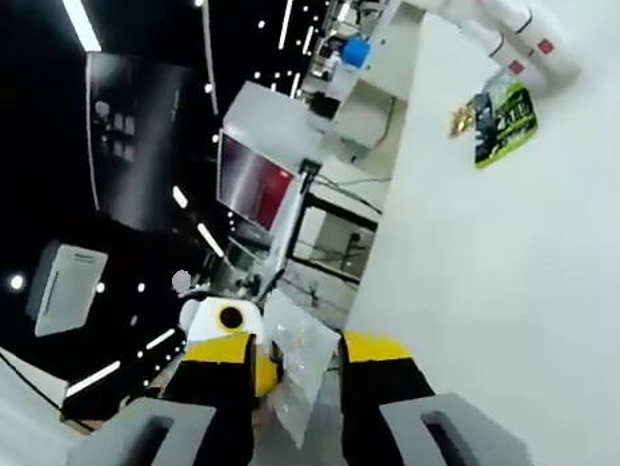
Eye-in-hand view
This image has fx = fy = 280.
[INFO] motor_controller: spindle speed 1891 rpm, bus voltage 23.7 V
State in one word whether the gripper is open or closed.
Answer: Open
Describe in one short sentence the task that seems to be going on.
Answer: A gripper is handling a clear plastic bag or wrapper beside a white table.
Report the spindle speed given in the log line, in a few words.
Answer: 1891 rpm
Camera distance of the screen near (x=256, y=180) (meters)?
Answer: Depth: 0.75 meters.
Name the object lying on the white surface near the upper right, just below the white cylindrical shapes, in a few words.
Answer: A green and black packet
